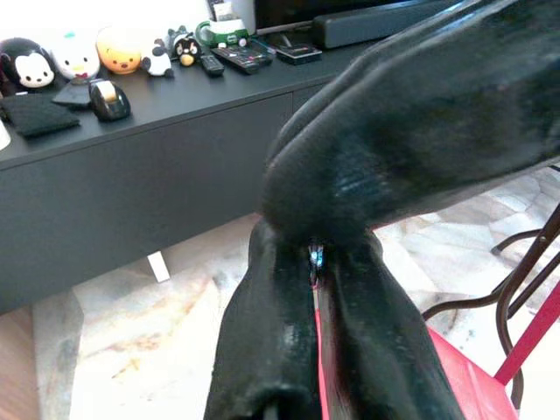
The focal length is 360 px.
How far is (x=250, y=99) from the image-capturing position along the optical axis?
807 mm

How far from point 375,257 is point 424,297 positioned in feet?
3.50

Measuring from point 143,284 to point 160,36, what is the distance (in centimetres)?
72.8

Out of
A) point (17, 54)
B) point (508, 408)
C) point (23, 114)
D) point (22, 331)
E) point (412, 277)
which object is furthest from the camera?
point (412, 277)

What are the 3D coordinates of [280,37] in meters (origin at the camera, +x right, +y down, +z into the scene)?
(-0.008, -0.510, 1.058)

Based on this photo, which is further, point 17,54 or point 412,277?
point 412,277

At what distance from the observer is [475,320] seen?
0.98 metres

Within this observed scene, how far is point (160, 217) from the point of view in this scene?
33.15 inches

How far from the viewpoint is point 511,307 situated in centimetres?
83.1

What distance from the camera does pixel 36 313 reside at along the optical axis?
1006 mm

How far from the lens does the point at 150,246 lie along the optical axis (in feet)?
2.85

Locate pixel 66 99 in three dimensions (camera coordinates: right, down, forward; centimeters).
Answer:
(-45.9, -23.3, 75.4)

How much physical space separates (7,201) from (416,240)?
1117 mm

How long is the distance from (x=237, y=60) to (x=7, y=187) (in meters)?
0.58

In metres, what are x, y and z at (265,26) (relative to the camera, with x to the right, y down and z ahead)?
(-0.050, -0.515, 1.007)

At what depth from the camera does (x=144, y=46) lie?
90.3 cm

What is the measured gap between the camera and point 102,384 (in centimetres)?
85.9

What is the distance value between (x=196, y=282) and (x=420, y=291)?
66.6 centimetres

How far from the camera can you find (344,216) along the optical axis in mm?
63

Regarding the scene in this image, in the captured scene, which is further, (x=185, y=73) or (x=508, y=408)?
(x=185, y=73)

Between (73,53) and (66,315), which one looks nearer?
(73,53)

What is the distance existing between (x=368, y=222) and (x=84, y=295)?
3.884 feet

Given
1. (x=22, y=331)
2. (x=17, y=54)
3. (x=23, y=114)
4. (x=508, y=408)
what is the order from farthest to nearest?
1. (x=22, y=331)
2. (x=17, y=54)
3. (x=23, y=114)
4. (x=508, y=408)
